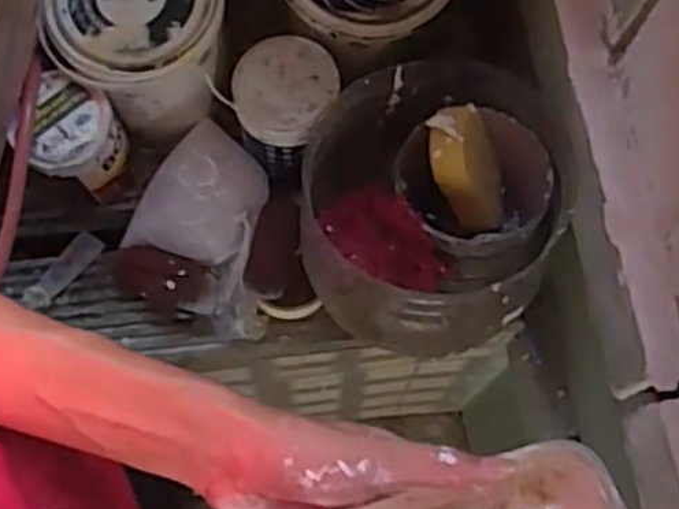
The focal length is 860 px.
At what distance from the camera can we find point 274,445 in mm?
363

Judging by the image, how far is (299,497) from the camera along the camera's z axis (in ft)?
1.211

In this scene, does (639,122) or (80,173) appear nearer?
(639,122)

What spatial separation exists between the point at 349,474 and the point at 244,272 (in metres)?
0.554

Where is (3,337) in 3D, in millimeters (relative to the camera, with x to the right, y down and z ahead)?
(-151, 37, 372)

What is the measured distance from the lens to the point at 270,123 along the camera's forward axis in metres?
0.852

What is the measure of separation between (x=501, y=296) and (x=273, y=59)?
32.9 cm

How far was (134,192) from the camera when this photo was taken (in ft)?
3.265

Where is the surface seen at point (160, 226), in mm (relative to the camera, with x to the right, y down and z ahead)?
(-190, -29, 891)

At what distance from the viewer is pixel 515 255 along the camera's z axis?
2.676ft

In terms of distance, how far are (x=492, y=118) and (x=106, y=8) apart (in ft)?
1.298

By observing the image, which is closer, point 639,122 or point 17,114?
point 639,122

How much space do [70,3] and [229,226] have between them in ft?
0.896

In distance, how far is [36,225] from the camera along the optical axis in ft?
3.179

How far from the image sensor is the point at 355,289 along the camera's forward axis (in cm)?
79.5

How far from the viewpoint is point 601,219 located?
0.716m

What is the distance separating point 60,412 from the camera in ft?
1.239

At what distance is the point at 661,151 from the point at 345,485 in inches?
18.24

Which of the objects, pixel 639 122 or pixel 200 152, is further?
pixel 200 152

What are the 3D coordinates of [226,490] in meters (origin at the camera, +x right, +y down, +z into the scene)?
(-0.052, 0.107, 0.381)

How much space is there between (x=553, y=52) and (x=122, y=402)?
1.832 ft
